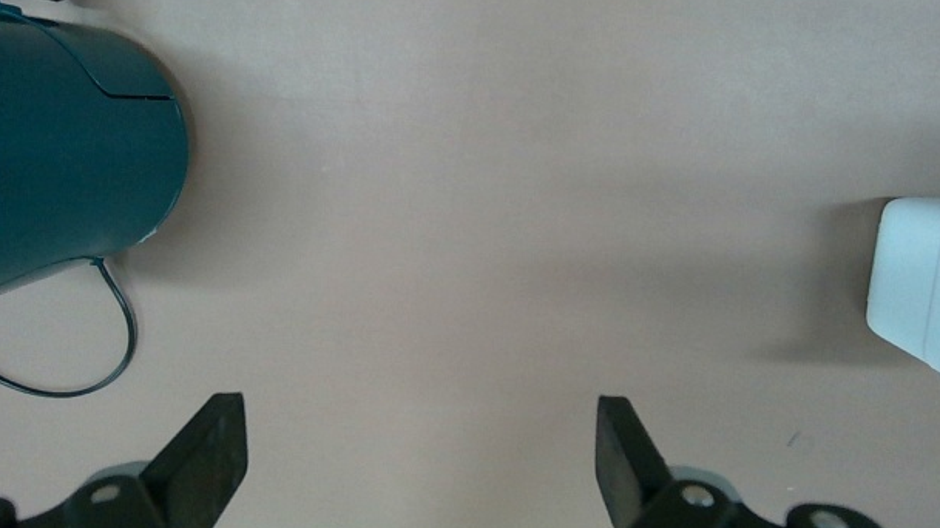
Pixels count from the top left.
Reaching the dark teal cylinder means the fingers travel 273 millimeters left, 80 millimeters up and 280 millimeters forward.
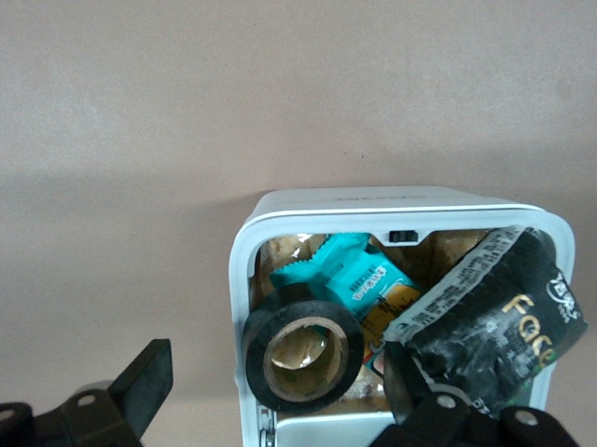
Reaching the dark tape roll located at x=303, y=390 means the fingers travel 11 millimeters right, 10 millimeters down and 6 millimeters back.
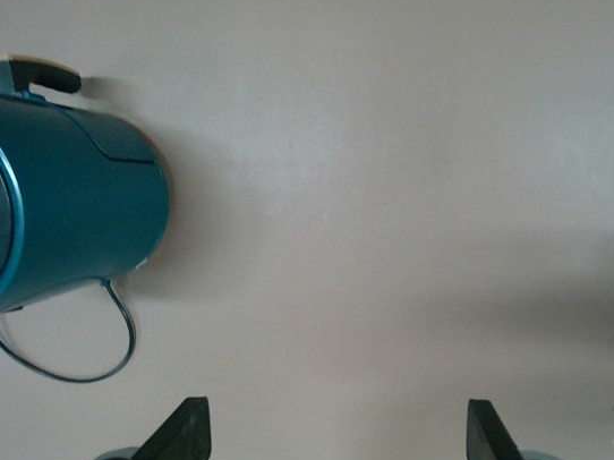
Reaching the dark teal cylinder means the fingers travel 277 millimeters left, 105 millimeters up and 288 millimeters forward.
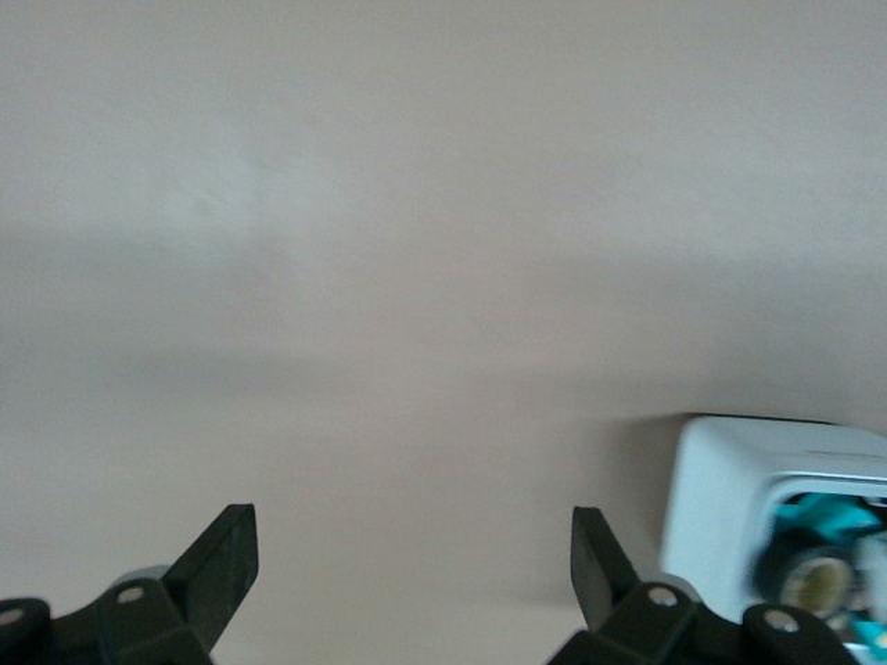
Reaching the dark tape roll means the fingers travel 205 millimeters right, 77 millimeters down and 122 millimeters forward.
